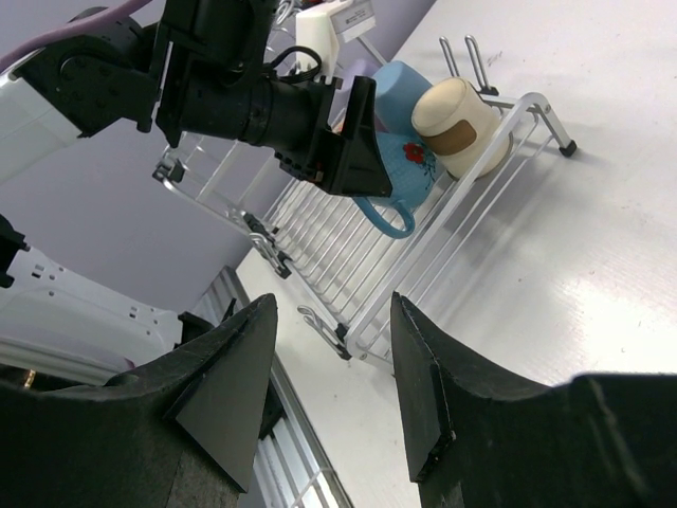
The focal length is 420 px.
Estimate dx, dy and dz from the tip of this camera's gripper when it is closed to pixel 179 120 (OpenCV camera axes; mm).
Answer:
(-118, -115, 154)

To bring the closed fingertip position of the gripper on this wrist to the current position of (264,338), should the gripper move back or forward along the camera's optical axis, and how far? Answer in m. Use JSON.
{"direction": "back", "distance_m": 0.020}

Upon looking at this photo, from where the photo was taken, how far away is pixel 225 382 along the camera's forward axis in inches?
3.51

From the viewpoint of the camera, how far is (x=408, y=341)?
101 millimetres

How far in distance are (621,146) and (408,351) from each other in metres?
0.404

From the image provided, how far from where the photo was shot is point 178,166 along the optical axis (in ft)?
1.690

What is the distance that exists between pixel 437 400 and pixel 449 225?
0.444 meters

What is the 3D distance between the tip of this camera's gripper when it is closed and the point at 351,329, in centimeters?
25.4

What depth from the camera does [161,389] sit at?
66 mm

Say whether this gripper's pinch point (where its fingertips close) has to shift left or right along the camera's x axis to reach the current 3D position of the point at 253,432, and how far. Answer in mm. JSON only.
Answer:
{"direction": "left", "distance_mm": 21}

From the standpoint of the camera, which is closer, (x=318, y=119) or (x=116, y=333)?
(x=318, y=119)

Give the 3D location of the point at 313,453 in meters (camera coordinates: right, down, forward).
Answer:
(-0.039, 0.232, 0.475)

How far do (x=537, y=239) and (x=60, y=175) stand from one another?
698 mm

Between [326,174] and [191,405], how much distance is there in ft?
1.007

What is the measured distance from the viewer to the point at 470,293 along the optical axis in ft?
1.431

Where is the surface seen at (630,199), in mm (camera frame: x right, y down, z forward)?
(253, -46, 366)

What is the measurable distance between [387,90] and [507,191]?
6.77 inches

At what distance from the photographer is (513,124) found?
38.0 cm

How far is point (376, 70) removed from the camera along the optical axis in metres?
0.489

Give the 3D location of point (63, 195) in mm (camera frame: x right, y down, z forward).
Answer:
(-460, -91, 668)

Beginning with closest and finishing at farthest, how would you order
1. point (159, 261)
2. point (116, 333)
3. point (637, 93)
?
point (637, 93) < point (116, 333) < point (159, 261)

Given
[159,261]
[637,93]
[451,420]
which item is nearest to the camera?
[451,420]

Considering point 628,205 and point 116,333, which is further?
point 116,333

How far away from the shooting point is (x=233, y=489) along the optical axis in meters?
0.095

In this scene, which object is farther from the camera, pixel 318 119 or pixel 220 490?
pixel 318 119

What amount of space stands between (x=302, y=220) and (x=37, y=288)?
0.405 metres

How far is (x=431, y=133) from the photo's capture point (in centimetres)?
39.9
